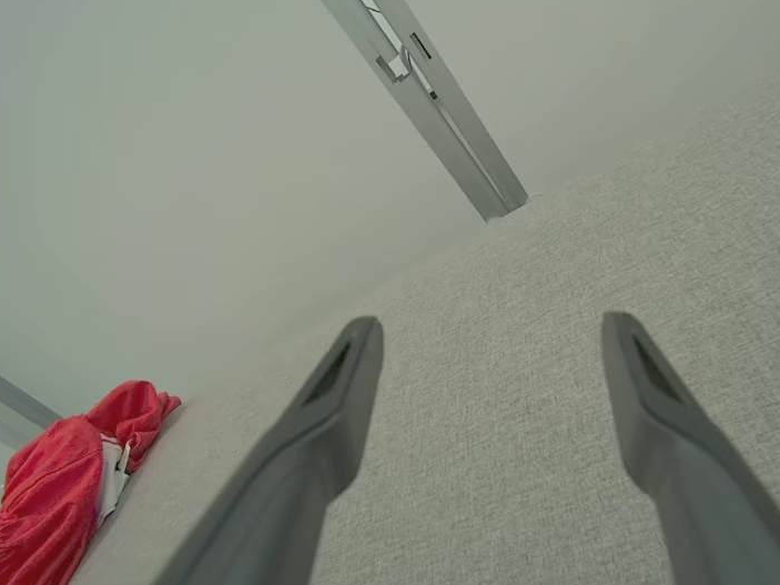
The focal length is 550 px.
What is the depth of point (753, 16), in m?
0.63
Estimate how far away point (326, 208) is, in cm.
80.1
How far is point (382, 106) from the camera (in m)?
0.71
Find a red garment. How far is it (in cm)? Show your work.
Position in the image: (54, 513)
Opposite edges: (2, 491), (88, 545)
Span in pixels = sqrt((88 - 2)**2 + (545 - 491)**2) = 102 px
Actual span ~ 8.8 cm
Depth = focal length * actual span / span in pixels = 550 * 8.8 / 102 = 47.5 cm
